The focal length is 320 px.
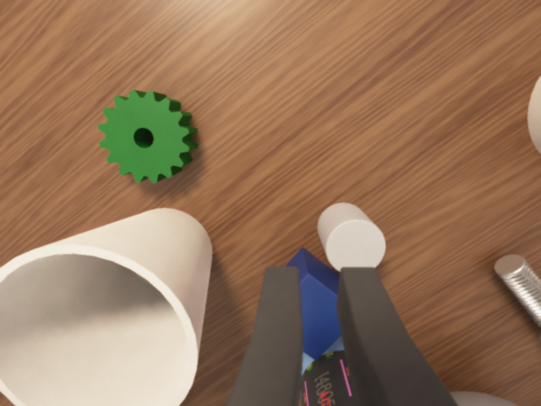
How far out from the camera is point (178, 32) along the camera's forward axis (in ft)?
0.54

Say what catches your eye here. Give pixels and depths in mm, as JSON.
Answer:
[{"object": "block", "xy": [317, 303], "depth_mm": 161}, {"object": "gear", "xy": [136, 139], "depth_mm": 162}, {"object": "cup", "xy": [106, 315], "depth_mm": 163}, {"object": "cylinder", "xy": [350, 237], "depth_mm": 154}]

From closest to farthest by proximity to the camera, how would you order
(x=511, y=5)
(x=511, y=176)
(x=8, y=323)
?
(x=8, y=323)
(x=511, y=5)
(x=511, y=176)

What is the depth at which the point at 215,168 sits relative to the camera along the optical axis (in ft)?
0.59

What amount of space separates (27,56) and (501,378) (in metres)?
0.34

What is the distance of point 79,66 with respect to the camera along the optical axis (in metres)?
0.17

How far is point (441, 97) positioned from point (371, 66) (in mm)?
41

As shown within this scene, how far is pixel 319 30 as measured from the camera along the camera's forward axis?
0.16 meters

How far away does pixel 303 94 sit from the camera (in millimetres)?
171

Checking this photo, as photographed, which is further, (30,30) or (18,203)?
(18,203)

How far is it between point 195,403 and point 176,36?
0.758 ft

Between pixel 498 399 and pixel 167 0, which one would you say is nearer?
pixel 167 0

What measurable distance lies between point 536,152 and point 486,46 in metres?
0.06

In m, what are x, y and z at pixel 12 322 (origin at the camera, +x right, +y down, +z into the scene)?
(-0.097, 0.045, 0.120)

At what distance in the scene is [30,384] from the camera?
0.398ft

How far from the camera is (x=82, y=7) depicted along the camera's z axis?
0.533ft

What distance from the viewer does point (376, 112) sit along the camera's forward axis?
0.17m

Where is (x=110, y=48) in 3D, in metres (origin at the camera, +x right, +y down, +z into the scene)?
(-0.083, -0.080, 0.167)
